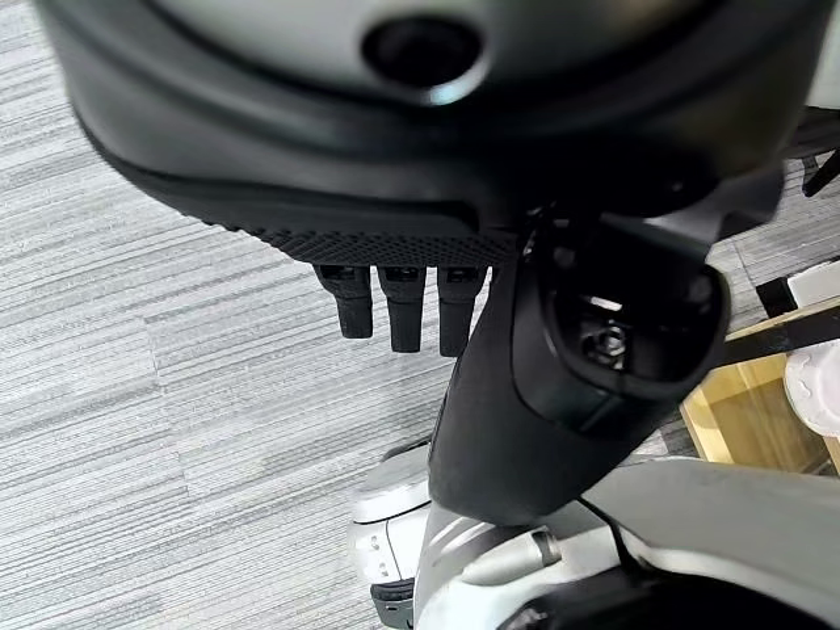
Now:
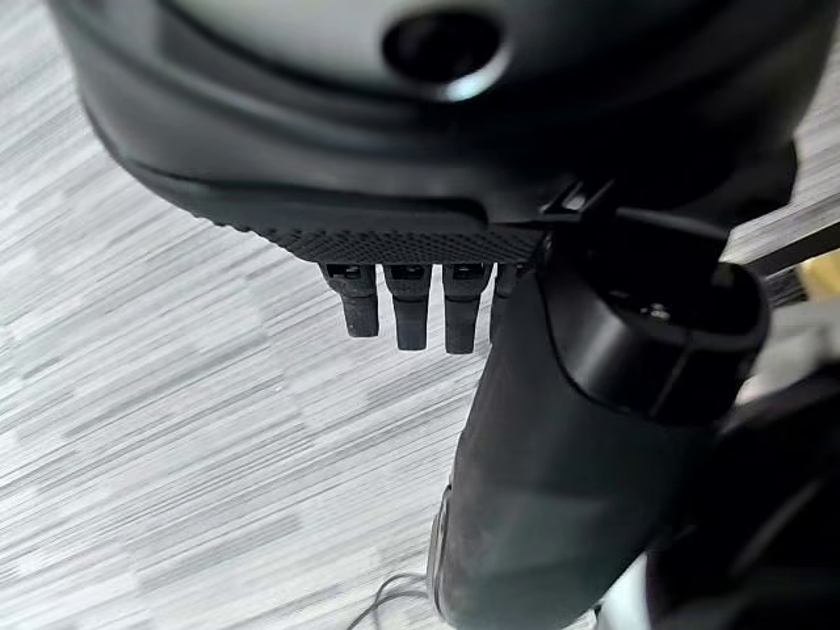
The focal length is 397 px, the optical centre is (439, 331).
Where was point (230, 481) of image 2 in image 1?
[83, 549]
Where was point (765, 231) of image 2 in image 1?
hidden
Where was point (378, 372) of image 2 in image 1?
[280, 436]
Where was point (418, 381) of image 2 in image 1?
[321, 449]
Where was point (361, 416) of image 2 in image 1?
[253, 483]
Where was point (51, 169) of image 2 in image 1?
out of view
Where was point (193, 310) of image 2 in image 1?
[77, 347]
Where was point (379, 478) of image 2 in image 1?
[263, 555]
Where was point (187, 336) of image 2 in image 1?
[63, 375]
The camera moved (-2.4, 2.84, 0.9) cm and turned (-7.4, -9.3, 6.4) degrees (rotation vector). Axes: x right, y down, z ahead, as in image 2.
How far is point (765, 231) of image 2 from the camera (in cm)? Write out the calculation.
Match in image 1: hidden, so can't triangulate
Estimated depth: about 53.4 cm
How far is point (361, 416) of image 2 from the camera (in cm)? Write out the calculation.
Match in image 1: (253, 483)
Lens distortion: small
Corrected for the turn = (253, 483) rotated by (7.4, 9.3, -6.4) degrees = (346, 434)
Parallax in y = 434 - 416 = 18 px
Pixels from centre = 434 - 331 = 103 px
Depth = (focal length * move down - pixels from centre * move ahead) / parallax = (397 * 2.84 - 103 * 0.9) / 18 = (1127.48 - 92.7) / 18 = 1034.78 / 18 = 57.5 cm
